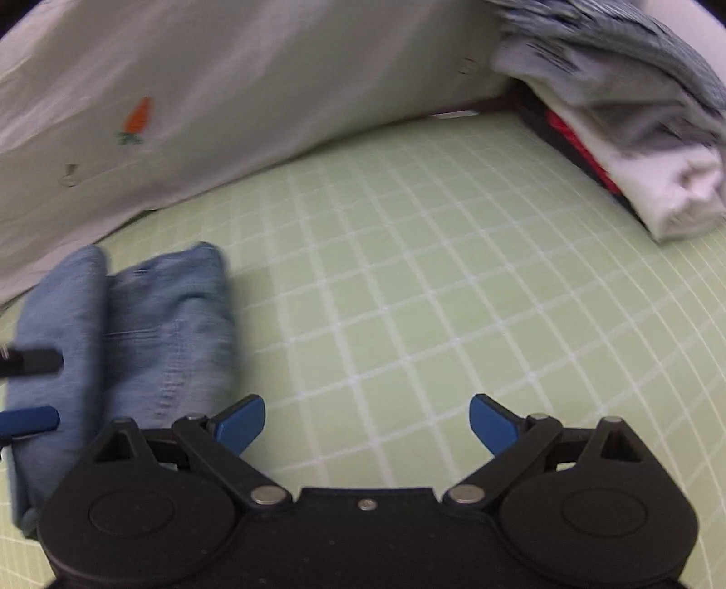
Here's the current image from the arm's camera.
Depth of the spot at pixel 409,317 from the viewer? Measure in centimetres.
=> Its depth is about 25.5 centimetres.
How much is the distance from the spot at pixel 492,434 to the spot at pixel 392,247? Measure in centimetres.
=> Best guess: 22.1 centimetres.
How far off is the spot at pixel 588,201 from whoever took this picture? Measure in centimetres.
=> The camera is 30.9 centimetres from the spot at pixel 588,201.
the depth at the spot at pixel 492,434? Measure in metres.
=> I'd say 0.102 metres.
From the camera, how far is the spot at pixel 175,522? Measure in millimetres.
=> 44 millimetres from the camera.
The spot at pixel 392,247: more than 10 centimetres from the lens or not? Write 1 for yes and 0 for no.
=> 1
